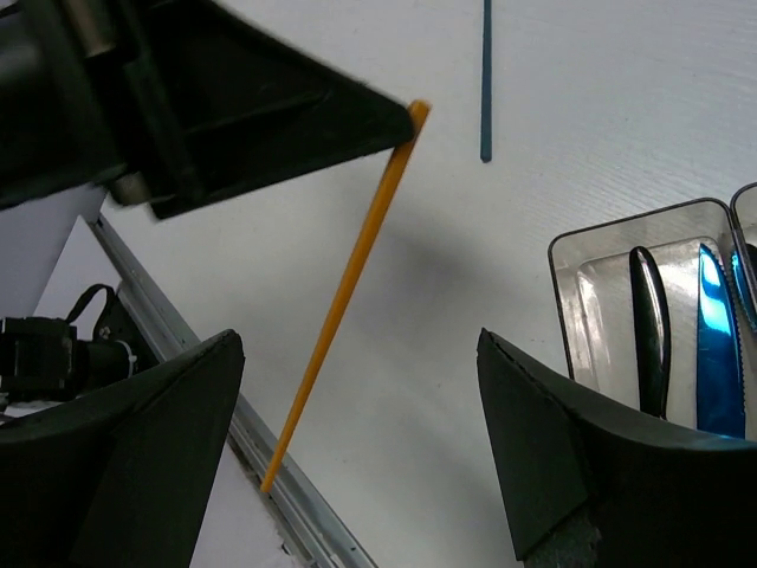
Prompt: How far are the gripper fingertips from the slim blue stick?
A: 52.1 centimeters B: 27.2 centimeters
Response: B

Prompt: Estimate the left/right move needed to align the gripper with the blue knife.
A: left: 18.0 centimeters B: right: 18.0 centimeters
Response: B

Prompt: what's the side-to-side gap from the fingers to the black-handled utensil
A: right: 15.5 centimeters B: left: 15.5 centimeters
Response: A

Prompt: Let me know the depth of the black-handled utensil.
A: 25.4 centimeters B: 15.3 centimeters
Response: A

